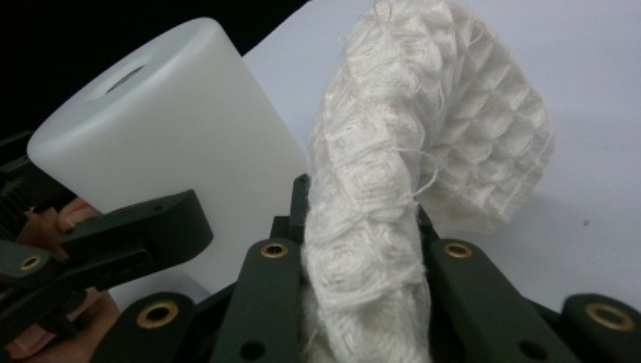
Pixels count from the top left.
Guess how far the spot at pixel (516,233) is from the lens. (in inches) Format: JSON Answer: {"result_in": 5.6}
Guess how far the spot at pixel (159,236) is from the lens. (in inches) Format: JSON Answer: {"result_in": 4.5}
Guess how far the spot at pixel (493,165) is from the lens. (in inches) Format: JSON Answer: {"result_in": 4.2}
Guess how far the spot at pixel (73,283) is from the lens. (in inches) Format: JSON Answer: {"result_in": 4.1}
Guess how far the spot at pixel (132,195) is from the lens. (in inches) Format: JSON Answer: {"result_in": 4.8}
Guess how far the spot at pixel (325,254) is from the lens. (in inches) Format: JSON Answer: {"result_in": 2.6}
